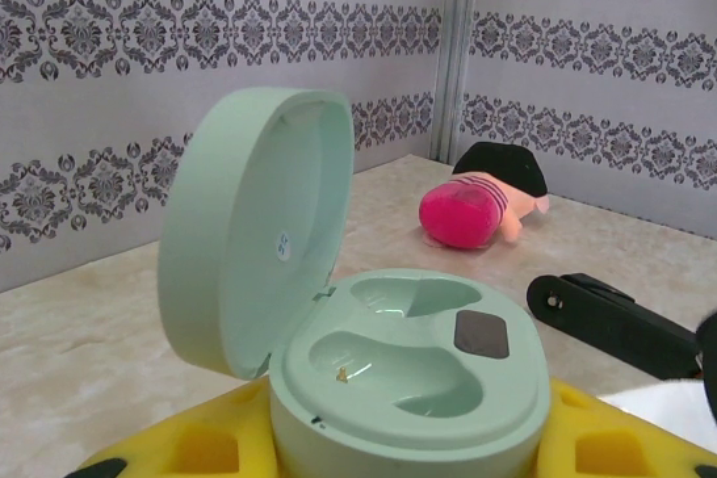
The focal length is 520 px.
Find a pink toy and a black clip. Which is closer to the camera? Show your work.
Pink toy: at (478, 209), depth ≈ 53.9 cm
Black clip: at (609, 318), depth ≈ 41.3 cm
Compare the depths: 41.3 < 53.9
Closer: black clip
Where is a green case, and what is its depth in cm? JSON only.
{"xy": [412, 388], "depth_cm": 7.4}
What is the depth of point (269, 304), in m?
0.089
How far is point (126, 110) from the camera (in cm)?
47.2
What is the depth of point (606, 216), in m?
0.699
